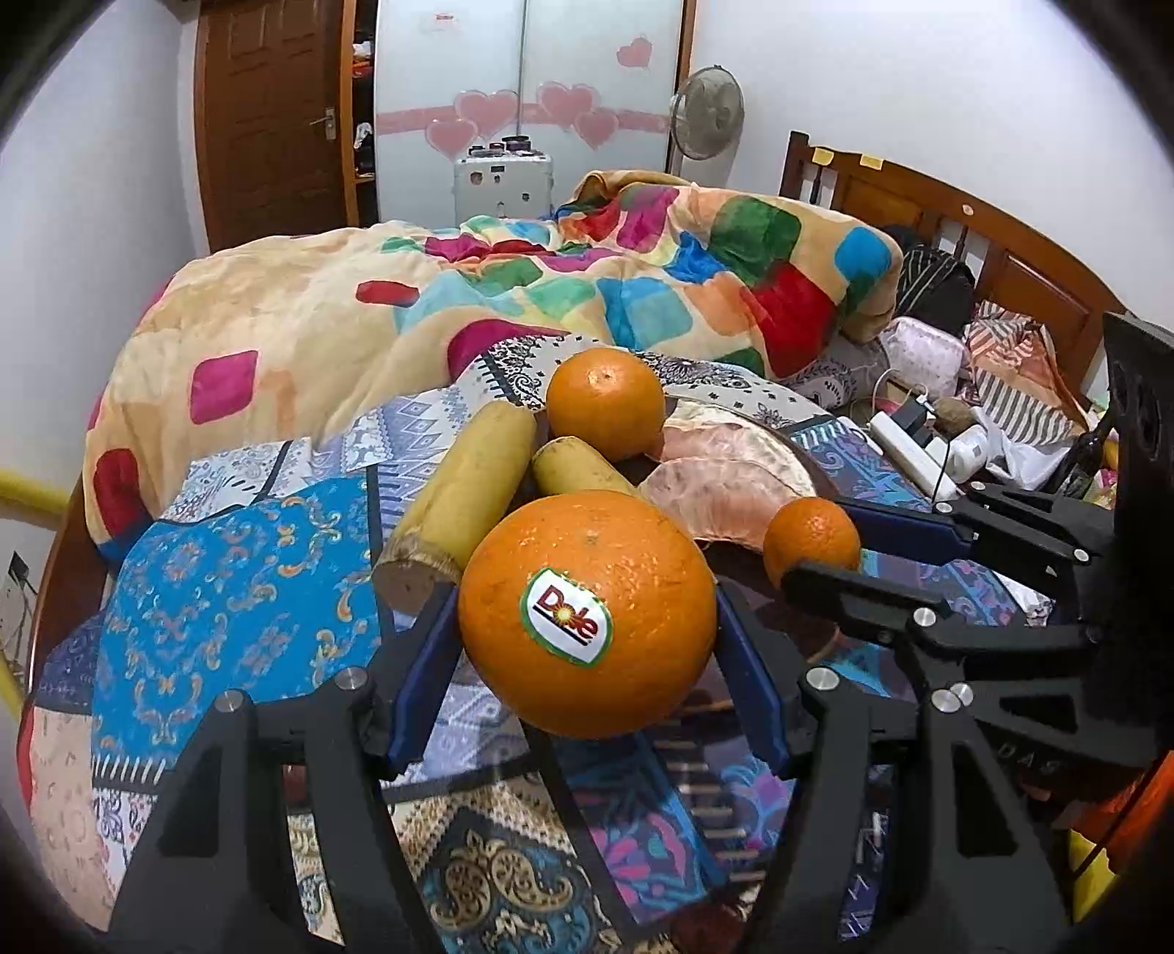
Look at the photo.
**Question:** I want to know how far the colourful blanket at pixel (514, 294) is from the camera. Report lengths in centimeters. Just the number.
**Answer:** 53.2

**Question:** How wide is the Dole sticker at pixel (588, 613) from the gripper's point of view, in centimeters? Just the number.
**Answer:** 2.1

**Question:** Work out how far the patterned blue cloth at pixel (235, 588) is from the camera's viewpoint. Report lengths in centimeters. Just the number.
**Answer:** 17.3

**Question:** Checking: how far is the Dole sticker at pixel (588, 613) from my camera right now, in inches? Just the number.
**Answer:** 3.4

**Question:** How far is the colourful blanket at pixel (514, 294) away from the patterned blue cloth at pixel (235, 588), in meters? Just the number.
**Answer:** 0.466

